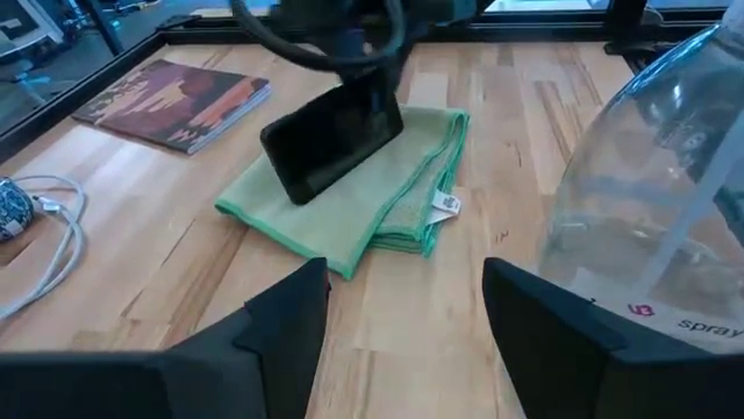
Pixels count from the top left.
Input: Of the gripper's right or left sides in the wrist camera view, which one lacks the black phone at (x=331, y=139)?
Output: Right
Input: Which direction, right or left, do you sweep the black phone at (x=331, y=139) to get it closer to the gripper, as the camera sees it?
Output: Right
